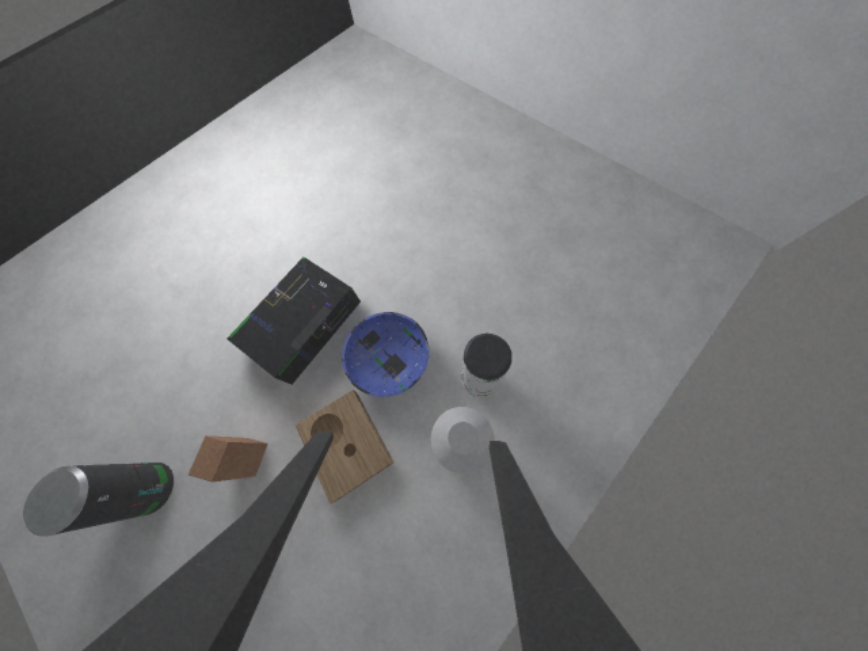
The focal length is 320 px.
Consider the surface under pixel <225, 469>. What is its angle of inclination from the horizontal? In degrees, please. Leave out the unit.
89
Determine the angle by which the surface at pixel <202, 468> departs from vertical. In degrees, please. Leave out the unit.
90
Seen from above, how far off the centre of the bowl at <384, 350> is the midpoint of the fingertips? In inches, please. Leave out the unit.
5.8
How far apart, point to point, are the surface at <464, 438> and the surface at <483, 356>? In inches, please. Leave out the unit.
3.5
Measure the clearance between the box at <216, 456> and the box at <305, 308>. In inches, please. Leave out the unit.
3.4
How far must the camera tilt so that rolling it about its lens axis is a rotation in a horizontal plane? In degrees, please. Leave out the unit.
21
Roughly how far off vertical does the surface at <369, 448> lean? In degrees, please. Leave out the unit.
90
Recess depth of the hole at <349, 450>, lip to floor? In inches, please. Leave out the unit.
0.5
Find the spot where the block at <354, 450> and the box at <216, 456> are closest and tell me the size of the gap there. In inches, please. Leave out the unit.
2.0
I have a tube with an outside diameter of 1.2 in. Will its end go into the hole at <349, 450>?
no
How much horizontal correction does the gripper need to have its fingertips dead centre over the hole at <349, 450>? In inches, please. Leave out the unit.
4.8
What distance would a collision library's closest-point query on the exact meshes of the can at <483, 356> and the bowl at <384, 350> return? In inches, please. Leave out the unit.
1.9
